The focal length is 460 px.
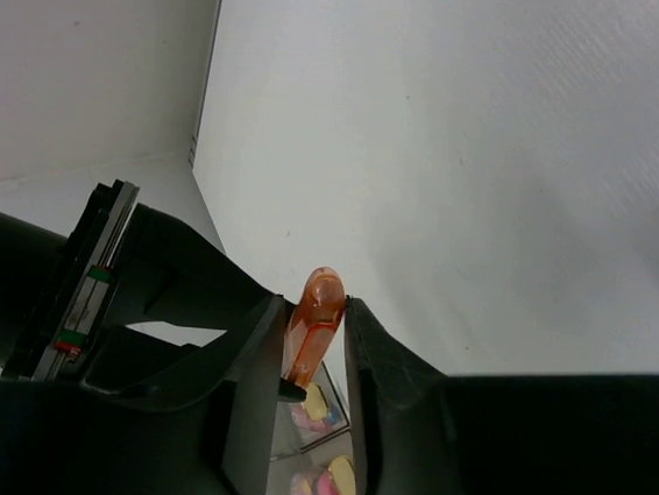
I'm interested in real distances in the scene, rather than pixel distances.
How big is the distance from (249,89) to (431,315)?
0.349 metres

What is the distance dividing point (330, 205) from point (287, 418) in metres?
0.355

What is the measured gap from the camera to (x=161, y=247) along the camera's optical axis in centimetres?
17.2

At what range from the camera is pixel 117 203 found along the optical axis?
0.173 m

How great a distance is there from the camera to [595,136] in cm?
21.8

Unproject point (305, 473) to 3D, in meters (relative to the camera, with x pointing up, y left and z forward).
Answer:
(-0.280, 0.030, 0.559)

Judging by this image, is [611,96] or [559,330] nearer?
[611,96]

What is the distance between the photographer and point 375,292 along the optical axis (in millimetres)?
404

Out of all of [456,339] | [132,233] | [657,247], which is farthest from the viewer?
[456,339]

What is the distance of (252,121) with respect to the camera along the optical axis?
55.0cm

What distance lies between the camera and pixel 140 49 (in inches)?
26.09

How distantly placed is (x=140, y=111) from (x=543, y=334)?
0.714 meters

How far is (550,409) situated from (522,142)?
0.248 m

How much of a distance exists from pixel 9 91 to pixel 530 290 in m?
0.706

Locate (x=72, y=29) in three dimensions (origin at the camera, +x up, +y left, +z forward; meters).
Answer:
(0.284, 0.336, 0.595)

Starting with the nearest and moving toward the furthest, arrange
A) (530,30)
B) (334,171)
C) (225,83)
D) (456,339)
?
(530,30) → (456,339) → (334,171) → (225,83)

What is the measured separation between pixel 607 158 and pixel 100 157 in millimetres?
801

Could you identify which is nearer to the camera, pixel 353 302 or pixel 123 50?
pixel 353 302

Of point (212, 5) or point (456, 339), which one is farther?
point (212, 5)

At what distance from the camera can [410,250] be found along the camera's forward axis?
35.3cm

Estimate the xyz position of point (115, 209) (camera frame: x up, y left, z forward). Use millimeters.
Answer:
(14, 80, 171)

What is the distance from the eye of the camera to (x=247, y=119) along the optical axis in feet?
1.843

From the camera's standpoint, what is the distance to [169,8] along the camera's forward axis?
631 mm
